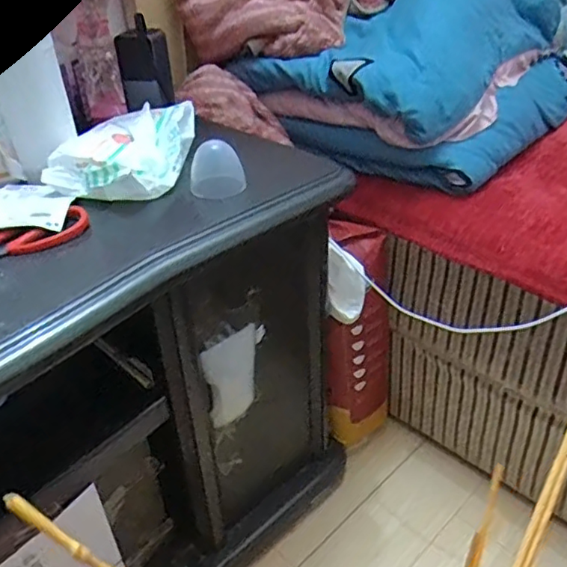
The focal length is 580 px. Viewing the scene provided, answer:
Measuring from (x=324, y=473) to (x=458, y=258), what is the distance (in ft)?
1.269

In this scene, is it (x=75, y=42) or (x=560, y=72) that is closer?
(x=75, y=42)

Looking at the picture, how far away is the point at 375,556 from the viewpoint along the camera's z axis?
33.51 inches

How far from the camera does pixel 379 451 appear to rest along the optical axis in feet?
3.245

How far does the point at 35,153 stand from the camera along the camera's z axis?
65.0cm

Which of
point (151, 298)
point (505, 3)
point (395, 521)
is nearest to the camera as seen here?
point (151, 298)

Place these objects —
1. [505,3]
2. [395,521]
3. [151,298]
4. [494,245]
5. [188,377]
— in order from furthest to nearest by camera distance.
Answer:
[505,3] → [395,521] → [494,245] → [188,377] → [151,298]

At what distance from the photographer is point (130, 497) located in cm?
78.7

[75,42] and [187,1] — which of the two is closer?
[75,42]

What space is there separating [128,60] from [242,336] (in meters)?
0.378

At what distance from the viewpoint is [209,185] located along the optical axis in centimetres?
62.9

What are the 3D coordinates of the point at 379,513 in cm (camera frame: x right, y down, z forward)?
(14.8, 35.3, 89.1)

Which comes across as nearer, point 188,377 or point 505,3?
point 188,377

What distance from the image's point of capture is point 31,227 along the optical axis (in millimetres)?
552

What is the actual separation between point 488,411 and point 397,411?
0.194 m

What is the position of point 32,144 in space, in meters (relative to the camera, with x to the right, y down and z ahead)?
(-0.279, -0.154, 0.646)

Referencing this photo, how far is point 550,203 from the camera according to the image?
806mm

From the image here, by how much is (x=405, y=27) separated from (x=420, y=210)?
0.982ft

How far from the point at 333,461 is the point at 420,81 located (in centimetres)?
58.0

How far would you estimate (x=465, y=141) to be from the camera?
2.760ft

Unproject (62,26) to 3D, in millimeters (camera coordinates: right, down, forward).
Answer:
(-314, -365, 826)

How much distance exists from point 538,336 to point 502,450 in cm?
24.8

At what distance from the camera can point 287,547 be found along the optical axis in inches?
33.17
